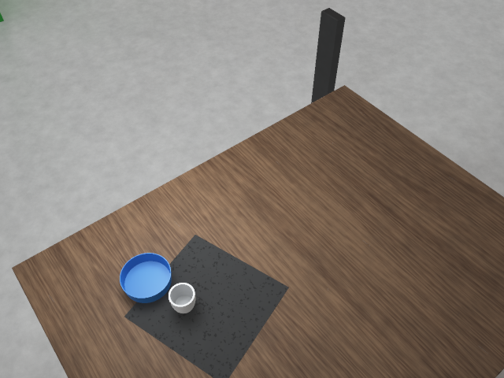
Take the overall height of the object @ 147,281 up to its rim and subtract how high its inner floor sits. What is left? 1.2 in.
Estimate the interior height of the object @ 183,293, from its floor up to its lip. 1.8 in.
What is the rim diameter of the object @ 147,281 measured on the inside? 4.6 in.
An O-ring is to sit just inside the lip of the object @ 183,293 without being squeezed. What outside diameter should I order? 2.0 in.
